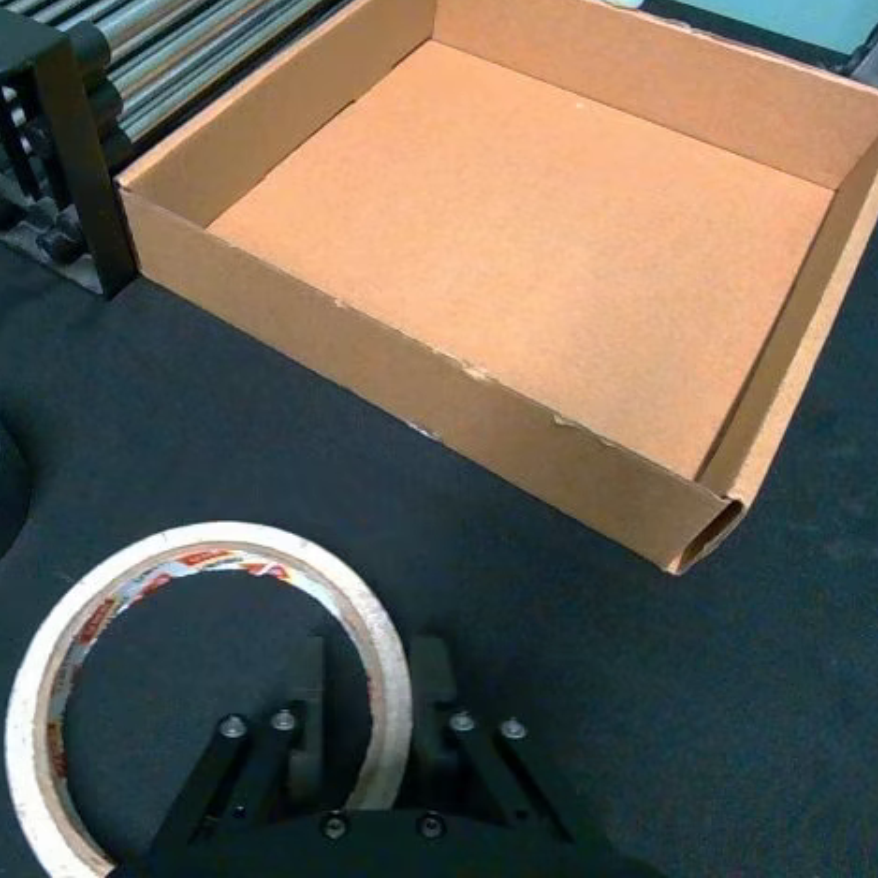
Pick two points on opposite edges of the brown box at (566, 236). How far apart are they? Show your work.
True size ≈ 19.9 cm
Opposite edges: (235, 90), (819, 348)
Apparent size = √((819 − 235)² + (348 − 90)²) = 638 px
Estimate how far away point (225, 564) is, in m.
0.20
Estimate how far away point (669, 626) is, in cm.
19.0
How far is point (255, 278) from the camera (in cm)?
21.8
